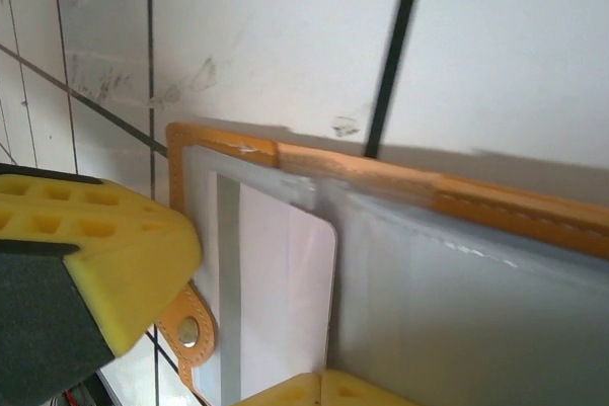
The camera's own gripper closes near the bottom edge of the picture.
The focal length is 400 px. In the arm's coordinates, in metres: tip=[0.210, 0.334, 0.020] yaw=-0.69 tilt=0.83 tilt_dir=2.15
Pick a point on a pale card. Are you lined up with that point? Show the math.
Pale card: at (283, 294)
Spot straight below the gripper: (349, 377)
Offset right in the picture: about -0.014 m
Offset up in the picture: about 0.021 m
Picture right, in the arm's axes = (cos(yaw), sin(yaw)) = (cos(-0.69), sin(-0.69)) = (0.771, -0.637)
Picture up, in the arm's axes = (-sin(yaw), cos(yaw)) = (0.637, 0.771)
Move = offset right * picture right + offset up * picture up = -0.014 * (0.771, -0.637) + 0.021 * (0.637, 0.771) = (0.003, 0.025) m
Target = tip + move = (0.210, 0.334) + (0.003, 0.025) = (0.213, 0.359) m
Length of the move = sqrt(0.003^2 + 0.025^2) = 0.025 m
Lined up (within 0.02 m)? 0.025 >= 0.02, so no
